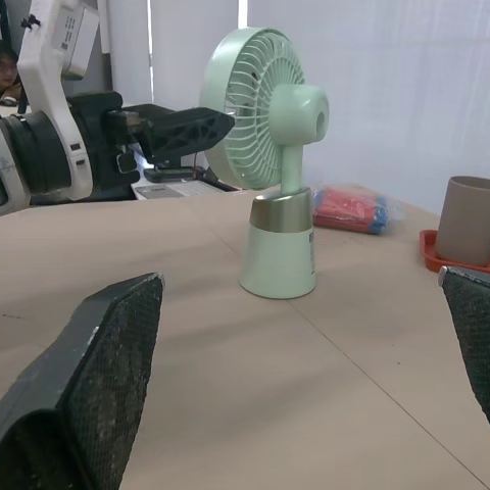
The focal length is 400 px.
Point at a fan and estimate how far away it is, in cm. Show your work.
Position in the image: (275, 175)
Endpoints: (264, 29), (264, 296)
Size in the image = 296 − 29 = 267 px
True size ≈ 23.8 cm
Depth = focal length × true size / size in the image = 400 × 23.8 / 267 = 35.7 cm
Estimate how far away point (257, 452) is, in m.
0.23
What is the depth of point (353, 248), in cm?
53.1
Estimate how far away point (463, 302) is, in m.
0.09
